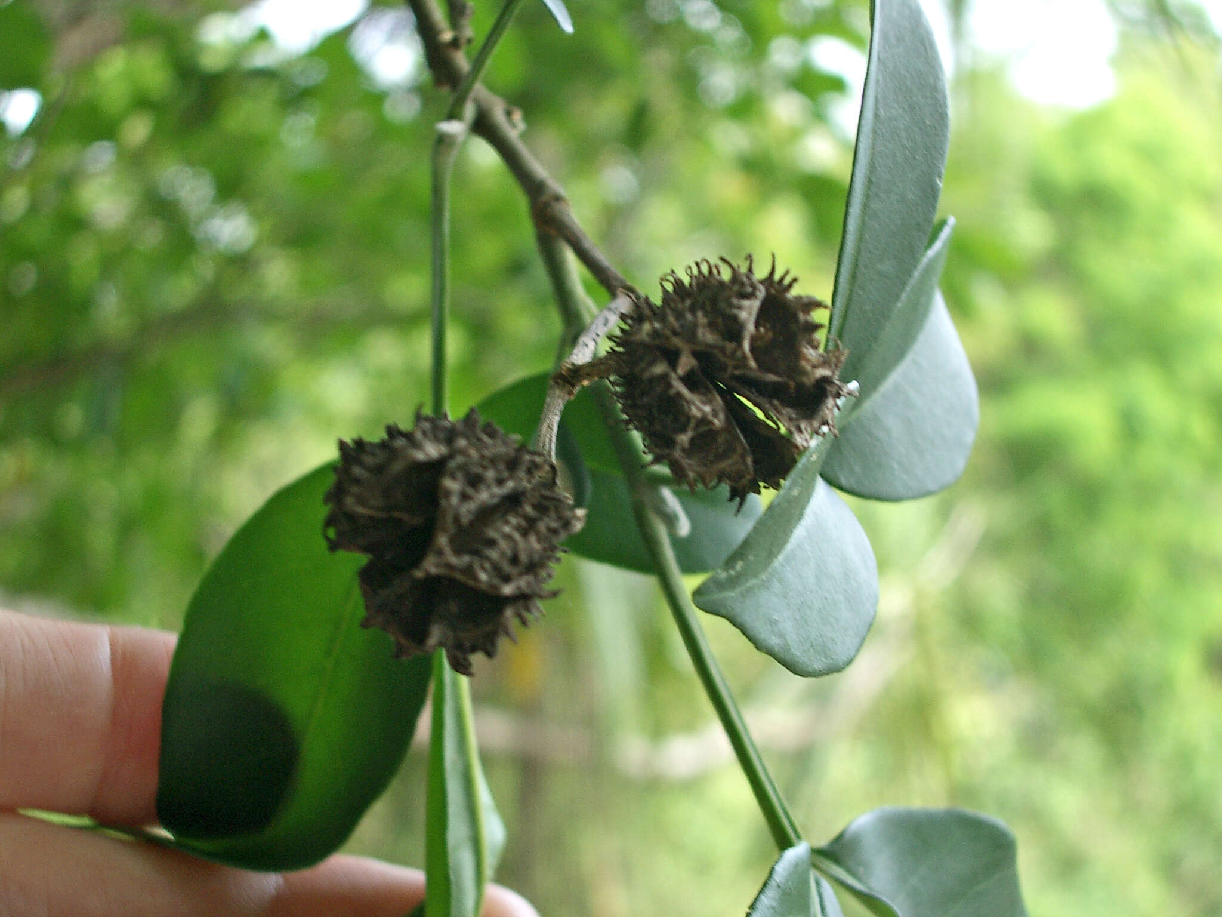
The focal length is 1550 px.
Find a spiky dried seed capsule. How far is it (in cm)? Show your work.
Pixel: (449, 532)
Edge pixels: (388, 427), (512, 637)
Apparent span = sqrt((512 - 388)^2 + (637 - 427)^2) = 244 px
True span ≈ 1.8 cm
Distance = focal length * true span / apparent span = 1550 * 1.8 / 244 = 11.4 cm
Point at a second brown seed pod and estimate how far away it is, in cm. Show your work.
Pixel: (727, 375)
Edge pixels: (664, 277), (791, 468)
Apparent span = sqrt((791 - 664)^2 + (468 - 277)^2) = 229 px
True span ≈ 1.7 cm
Distance = focal length * true span / apparent span = 1550 * 1.7 / 229 = 11.5 cm
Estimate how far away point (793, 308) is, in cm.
11.8
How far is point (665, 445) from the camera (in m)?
0.117
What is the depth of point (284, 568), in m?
0.151
